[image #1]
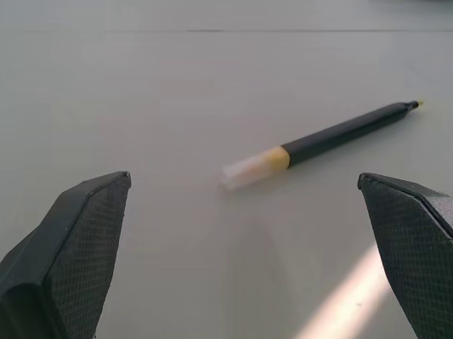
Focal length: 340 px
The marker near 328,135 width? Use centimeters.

1.1 cm

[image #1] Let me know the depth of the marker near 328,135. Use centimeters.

18.0 cm

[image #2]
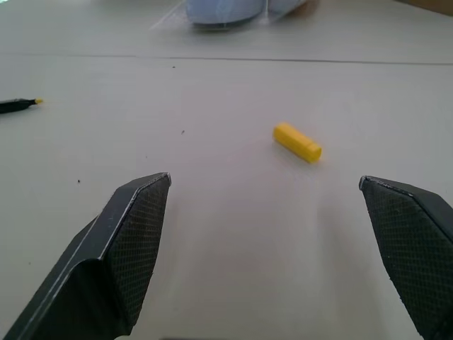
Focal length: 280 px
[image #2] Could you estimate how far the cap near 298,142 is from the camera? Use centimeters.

17.0 cm

